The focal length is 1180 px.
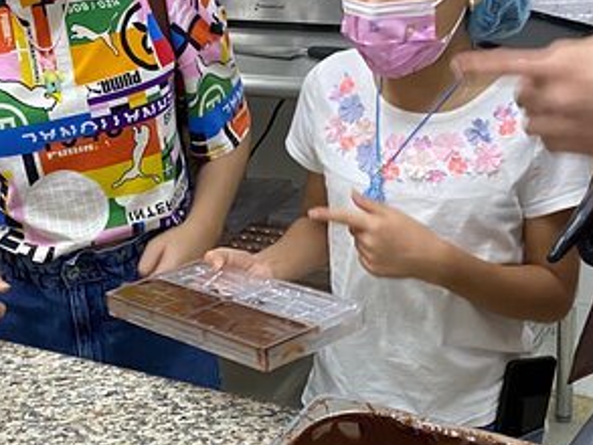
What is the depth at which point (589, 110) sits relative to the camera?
0.80 metres

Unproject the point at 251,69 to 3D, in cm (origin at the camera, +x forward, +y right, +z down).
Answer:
(233, -9, -30)

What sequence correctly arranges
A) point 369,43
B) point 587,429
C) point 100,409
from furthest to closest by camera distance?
point 369,43
point 100,409
point 587,429

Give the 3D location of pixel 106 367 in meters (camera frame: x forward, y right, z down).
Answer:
(1.26, -0.21, 0.16)

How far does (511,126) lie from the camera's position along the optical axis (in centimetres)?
141

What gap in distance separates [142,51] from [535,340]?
65cm

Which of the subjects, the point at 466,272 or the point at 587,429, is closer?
the point at 587,429

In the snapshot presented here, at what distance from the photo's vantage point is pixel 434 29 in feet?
4.62

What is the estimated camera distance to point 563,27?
2.31 m

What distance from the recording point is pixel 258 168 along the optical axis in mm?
2942

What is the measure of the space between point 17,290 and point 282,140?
146 cm

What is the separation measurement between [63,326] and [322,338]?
1.58 ft

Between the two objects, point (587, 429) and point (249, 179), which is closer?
point (587, 429)

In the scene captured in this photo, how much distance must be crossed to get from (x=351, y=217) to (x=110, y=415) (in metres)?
0.35

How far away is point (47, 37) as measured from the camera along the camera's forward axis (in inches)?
55.7

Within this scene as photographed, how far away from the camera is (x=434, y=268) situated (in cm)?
133

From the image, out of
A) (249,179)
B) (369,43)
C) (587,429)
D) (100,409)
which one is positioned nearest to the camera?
(587,429)

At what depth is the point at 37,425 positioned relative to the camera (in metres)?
1.15

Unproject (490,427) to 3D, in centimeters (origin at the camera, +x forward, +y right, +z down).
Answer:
(145, 24, 25)

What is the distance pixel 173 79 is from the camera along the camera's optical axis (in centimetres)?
151

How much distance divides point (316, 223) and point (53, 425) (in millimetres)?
513

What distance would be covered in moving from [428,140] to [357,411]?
56 centimetres
